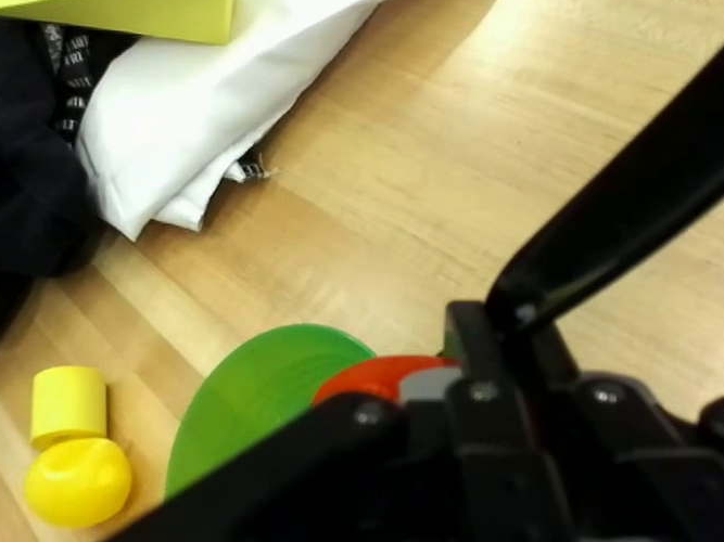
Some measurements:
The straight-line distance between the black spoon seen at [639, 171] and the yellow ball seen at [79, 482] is 34.1 centimeters.
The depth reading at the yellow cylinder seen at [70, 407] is 41.4 centimeters.
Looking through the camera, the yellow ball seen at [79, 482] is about 38.1 centimeters away.
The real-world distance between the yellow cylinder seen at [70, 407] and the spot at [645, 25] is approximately 33.2 centimeters.
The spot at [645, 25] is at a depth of 33.8 centimeters.
